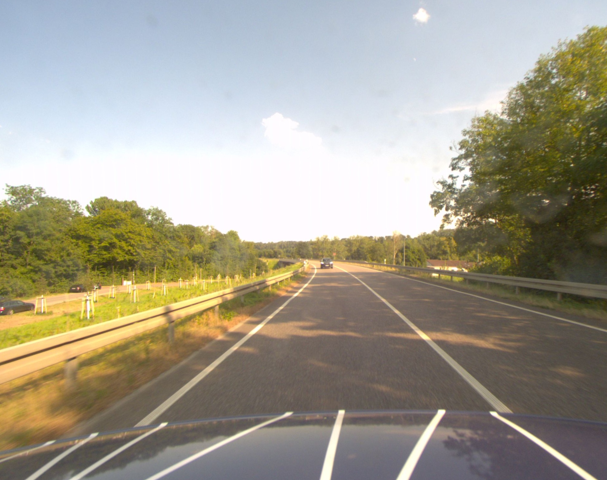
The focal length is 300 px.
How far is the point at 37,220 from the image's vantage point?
5131cm

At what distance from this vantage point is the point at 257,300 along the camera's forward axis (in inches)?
425

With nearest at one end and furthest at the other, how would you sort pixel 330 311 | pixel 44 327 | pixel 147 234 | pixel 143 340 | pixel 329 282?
pixel 143 340 → pixel 330 311 → pixel 329 282 → pixel 44 327 → pixel 147 234

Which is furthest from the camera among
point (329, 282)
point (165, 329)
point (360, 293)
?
point (329, 282)

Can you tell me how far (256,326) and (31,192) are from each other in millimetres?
90724

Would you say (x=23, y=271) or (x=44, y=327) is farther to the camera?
(x=23, y=271)

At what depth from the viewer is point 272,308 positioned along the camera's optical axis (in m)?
10.1

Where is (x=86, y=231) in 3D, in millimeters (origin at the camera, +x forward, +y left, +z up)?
(67685, 44097, 1408)

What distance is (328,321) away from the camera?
7.57 meters

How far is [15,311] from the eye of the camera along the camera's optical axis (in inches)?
1402

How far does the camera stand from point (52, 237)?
176ft

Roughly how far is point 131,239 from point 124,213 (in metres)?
6.74

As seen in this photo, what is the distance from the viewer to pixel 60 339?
17.6 meters

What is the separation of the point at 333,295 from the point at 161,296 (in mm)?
38464

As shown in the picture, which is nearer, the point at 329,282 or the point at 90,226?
the point at 329,282

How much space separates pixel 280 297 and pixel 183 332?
6257mm

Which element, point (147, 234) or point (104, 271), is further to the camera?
point (147, 234)

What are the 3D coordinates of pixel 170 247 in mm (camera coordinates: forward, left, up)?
(81233, 33665, -2437)

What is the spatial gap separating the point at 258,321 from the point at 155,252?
77.7 metres

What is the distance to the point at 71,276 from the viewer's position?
192ft

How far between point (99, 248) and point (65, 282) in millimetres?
13025

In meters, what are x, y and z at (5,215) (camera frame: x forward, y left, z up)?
(48.43, 41.96, 3.09)

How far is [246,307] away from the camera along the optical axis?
32.0 feet
